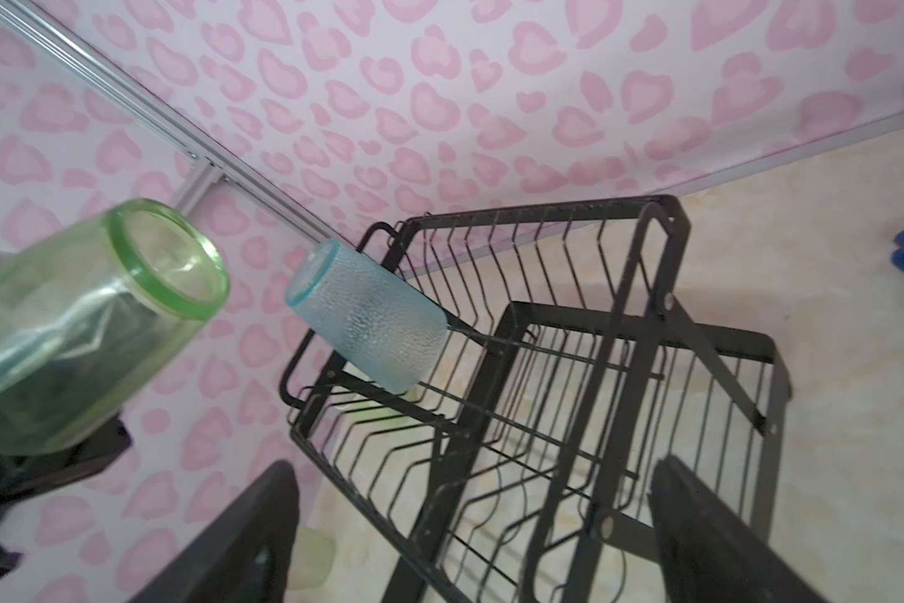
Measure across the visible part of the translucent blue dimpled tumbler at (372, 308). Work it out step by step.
Physical size ~ 7.0 cm
Edge pixels: (339, 352), (397, 277)
Size in pixels = sqrt((397 - 339)**2 + (352 - 277)**2) = 95 px
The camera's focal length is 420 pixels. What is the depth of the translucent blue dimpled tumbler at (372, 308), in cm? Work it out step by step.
Depth = focal length * physical size / size in pixels = 420 * 7.0 / 95 = 30.9 cm
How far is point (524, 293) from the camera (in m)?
0.61
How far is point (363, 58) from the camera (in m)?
0.54
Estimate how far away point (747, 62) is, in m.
0.42
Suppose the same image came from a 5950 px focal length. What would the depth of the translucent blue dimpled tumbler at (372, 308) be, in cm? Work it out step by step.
Depth = focal length * physical size / size in pixels = 5950 * 7.0 / 95 = 438.4 cm
